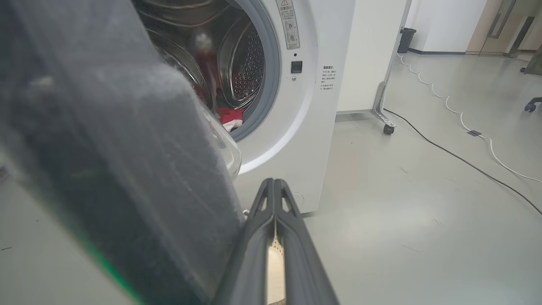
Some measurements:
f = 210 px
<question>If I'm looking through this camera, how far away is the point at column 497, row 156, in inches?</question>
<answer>37 in</answer>
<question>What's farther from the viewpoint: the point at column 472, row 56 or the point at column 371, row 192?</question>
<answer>the point at column 472, row 56</answer>
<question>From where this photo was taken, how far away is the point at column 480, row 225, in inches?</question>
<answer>25 in</answer>
